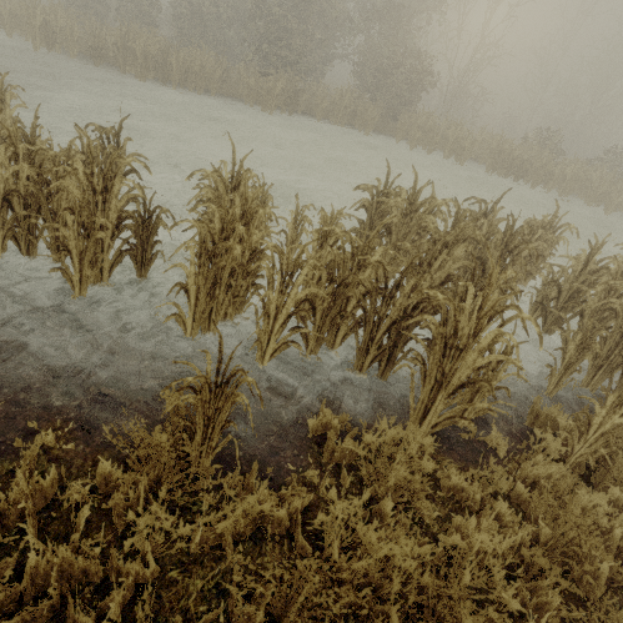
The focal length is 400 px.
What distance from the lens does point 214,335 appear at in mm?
4850

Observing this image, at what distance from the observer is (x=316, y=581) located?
239 centimetres

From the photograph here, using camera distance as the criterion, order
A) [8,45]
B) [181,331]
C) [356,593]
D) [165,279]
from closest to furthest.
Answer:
1. [356,593]
2. [181,331]
3. [165,279]
4. [8,45]

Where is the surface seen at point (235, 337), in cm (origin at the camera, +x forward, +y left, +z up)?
(497, 94, -31)

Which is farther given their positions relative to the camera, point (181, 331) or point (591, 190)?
point (591, 190)

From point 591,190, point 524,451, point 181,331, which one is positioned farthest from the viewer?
point 591,190

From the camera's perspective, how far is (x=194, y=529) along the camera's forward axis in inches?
116

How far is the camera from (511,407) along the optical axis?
5.19m

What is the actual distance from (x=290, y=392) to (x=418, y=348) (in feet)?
7.49

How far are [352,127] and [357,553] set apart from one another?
2170 centimetres

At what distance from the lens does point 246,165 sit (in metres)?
11.1

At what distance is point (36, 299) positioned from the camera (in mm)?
4600

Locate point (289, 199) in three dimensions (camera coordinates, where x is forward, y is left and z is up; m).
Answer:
(9.78, 0.56, 2.82)

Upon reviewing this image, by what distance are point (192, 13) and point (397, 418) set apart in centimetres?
2641

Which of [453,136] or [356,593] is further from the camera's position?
[453,136]

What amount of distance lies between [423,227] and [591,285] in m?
2.88

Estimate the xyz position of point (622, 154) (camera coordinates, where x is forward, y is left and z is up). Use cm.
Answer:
(2259, -1785, 909)

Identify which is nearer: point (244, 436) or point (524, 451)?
point (244, 436)

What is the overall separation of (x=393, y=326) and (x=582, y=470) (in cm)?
244

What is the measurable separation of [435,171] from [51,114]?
14297 millimetres

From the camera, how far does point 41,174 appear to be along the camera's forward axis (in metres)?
4.48

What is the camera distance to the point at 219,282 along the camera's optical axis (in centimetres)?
442

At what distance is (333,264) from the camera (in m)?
4.30
